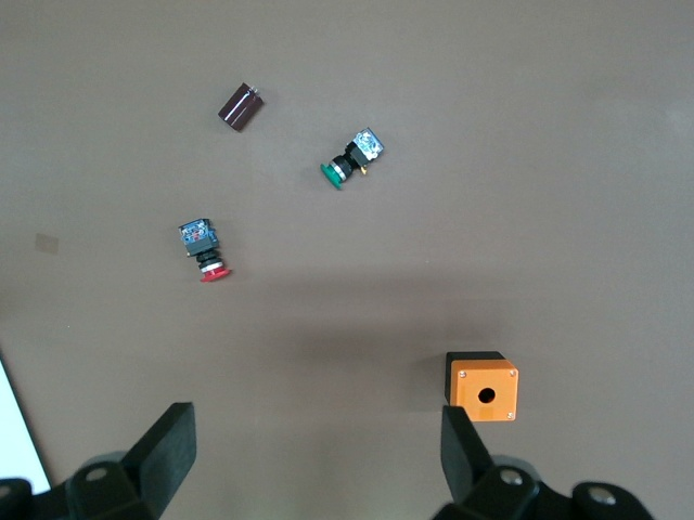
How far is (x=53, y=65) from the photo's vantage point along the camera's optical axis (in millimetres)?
521

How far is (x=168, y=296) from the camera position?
570 millimetres

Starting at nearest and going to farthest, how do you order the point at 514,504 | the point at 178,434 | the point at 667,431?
the point at 514,504, the point at 178,434, the point at 667,431

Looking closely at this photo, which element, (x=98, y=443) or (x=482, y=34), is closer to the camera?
(x=482, y=34)

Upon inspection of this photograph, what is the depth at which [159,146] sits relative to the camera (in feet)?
1.766

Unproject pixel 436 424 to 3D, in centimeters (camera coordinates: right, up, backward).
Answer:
(12.5, -23.5, -60.4)

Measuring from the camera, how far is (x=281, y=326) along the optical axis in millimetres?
578

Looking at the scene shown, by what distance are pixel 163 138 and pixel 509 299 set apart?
0.507 meters

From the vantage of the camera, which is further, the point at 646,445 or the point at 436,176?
the point at 646,445

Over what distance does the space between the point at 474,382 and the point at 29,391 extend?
615mm

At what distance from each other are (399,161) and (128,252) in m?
0.381

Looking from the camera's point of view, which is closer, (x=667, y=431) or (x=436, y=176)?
(x=436, y=176)

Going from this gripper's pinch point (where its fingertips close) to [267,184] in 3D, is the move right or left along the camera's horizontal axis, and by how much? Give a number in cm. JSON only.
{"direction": "left", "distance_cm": 9.7}

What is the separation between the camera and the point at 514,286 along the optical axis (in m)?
0.572

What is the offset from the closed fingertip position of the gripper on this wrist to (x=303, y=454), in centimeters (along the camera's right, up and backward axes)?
(-5.7, -22.1, -44.5)

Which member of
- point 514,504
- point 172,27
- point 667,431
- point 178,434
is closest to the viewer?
point 514,504

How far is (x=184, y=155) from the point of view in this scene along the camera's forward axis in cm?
54.0

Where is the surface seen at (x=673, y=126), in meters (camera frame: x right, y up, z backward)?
(0.422, 0.177, -0.541)

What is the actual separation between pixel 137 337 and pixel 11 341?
0.175 meters

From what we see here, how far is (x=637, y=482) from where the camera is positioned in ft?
2.036

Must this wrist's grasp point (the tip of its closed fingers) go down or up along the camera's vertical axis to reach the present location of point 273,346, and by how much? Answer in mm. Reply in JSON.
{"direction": "down", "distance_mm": 58}

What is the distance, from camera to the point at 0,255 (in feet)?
1.829

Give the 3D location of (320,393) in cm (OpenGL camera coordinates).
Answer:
(-4.2, -18.8, -59.5)

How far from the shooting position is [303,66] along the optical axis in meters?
0.524

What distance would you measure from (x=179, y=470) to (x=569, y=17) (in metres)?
0.628

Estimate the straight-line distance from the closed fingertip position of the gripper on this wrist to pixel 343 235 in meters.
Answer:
0.407

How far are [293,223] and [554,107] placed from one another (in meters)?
0.369
